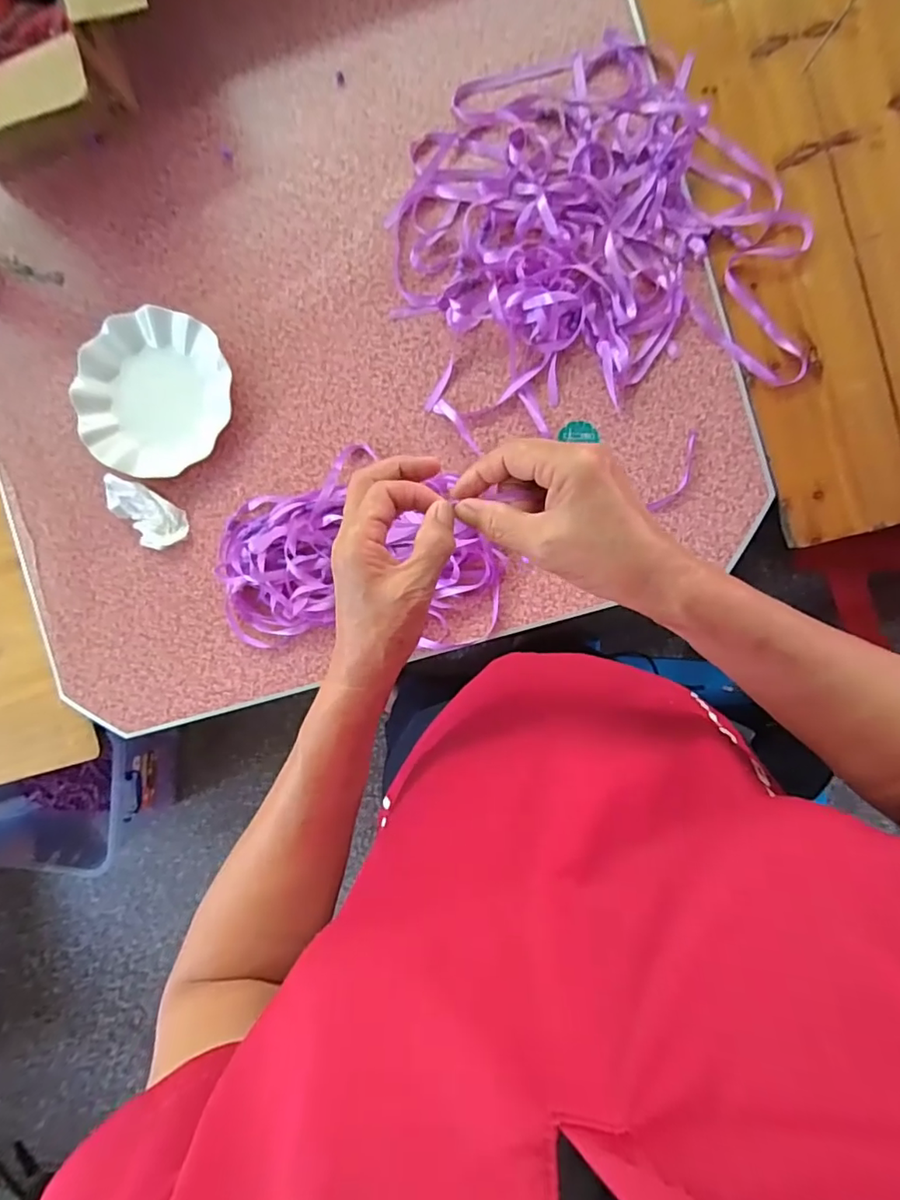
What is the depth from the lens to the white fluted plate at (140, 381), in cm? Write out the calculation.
Edge pixels: (150, 305), (150, 480)
Physical span across the line of sight ≈ 20.1 cm
Apparent span = 480 − 305 = 175 px
Focal length ≈ 550 px
Depth = focal length × physical span ÷ apparent span = 550 × 20.1 ÷ 175 = 63.2 cm
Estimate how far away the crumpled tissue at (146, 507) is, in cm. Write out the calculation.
Edge pixels: (103, 481), (188, 535)
Physical span across the line of sight ≈ 11.7 cm
Apparent span = √((188 − 103)² + (535 − 481)²) = 101 px
Depth = focal length × physical span ÷ apparent span = 550 × 11.7 ÷ 101 = 63.7 cm
